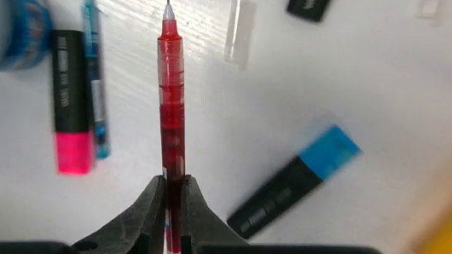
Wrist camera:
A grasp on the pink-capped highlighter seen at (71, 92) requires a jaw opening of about 25mm.
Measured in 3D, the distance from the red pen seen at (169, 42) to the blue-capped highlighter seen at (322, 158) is 150mm.
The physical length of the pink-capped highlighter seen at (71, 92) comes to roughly 103mm.
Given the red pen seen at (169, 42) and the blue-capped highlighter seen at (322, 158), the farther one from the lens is the blue-capped highlighter.
